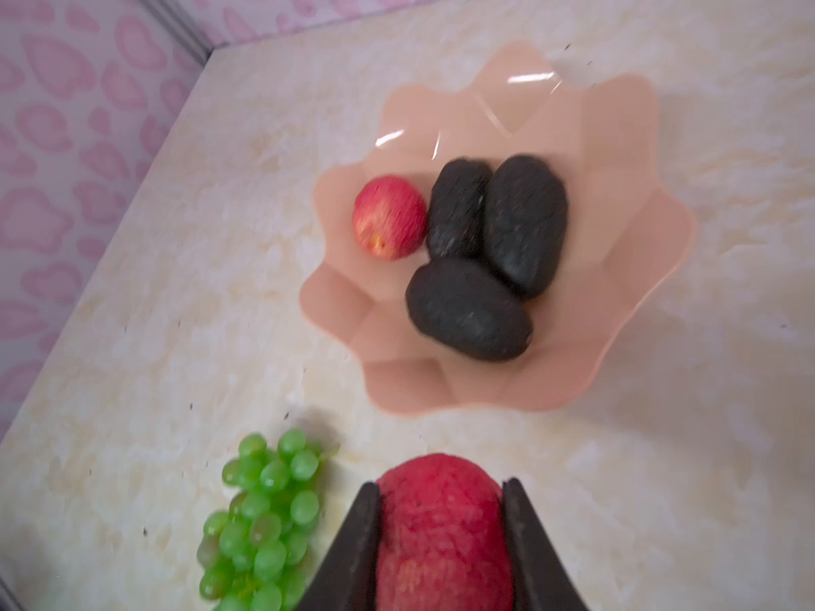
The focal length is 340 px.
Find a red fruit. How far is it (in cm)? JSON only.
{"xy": [390, 206], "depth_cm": 23.9}
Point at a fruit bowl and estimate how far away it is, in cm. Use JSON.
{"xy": [519, 111], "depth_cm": 26.2}
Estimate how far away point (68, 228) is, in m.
0.523
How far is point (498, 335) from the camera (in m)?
0.194
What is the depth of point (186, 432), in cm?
33.0
